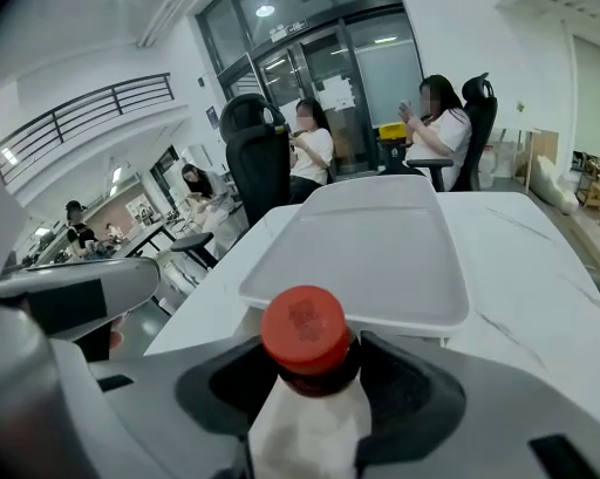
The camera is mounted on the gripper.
From the box at (361, 248) to pixel (451, 114) it is 108.7 centimetres.
From pixel (338, 190) to pixel (244, 296) it is 20.2 centimetres.
Pixel (184, 267) sits 192.0 centimetres from the camera.
The camera depth at the box at (361, 248) is 15.5 centimetres.
The distance from the camera to pixel (338, 190) is 26.6 centimetres.
